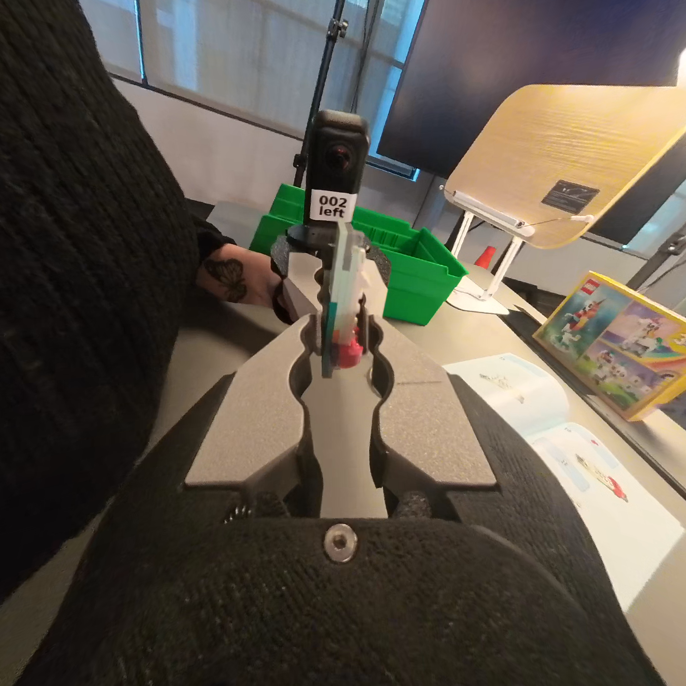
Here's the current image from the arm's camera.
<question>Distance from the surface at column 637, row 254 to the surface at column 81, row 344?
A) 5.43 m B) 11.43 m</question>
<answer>A</answer>
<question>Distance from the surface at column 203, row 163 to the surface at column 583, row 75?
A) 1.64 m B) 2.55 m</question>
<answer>B</answer>
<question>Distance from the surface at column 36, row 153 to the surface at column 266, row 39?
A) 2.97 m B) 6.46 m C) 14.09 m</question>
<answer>A</answer>
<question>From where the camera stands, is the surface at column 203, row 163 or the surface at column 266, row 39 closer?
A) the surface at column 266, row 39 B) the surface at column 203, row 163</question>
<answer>A</answer>
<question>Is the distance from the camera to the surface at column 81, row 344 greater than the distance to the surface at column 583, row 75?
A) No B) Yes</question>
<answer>A</answer>
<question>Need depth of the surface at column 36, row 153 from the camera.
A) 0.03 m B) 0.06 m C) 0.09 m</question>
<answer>C</answer>
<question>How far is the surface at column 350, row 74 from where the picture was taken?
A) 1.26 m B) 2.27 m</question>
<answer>B</answer>
